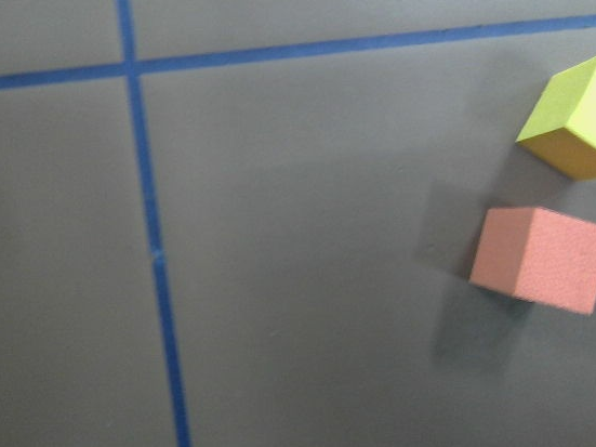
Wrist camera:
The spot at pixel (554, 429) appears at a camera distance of 16in.
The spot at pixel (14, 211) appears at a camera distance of 13in.
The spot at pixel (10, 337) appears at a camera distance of 13in.
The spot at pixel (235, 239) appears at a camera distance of 14in.
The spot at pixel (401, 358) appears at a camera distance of 15in.
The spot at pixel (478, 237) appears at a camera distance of 15in.
